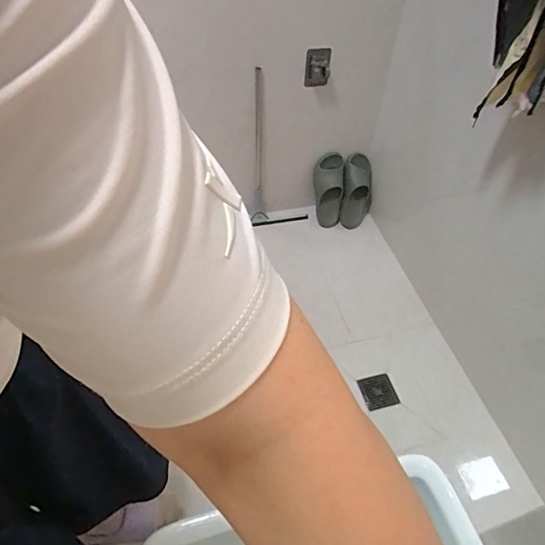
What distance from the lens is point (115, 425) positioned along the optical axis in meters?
0.594

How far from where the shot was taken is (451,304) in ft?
4.324

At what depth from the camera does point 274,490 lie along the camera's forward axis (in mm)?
144

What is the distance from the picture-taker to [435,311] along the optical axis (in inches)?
53.52

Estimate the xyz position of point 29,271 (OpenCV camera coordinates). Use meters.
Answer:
(-0.064, 0.000, 0.111)

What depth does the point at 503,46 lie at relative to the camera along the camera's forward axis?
83.1 centimetres

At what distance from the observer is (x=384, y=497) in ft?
0.494

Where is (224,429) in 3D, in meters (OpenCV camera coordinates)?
(-0.016, 0.052, 0.140)

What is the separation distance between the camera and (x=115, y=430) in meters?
0.603

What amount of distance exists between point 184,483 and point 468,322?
911 mm

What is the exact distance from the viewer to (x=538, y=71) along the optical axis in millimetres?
652

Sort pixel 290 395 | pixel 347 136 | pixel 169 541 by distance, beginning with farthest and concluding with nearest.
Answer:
1. pixel 347 136
2. pixel 169 541
3. pixel 290 395

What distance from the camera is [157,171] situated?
0.378 feet

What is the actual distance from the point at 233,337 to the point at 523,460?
1243mm

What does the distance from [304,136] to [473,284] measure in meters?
0.734

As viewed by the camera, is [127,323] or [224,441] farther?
[224,441]

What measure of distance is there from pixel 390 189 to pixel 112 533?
125.3cm

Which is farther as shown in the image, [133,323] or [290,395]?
[290,395]

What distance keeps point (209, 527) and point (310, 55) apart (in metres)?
1.122

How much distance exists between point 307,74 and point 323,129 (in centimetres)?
22.4

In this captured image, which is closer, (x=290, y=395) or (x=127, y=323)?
(x=127, y=323)

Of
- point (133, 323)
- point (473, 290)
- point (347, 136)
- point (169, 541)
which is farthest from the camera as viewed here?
point (347, 136)

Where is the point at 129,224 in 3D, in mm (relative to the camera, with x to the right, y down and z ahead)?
(-38, -13, 112)
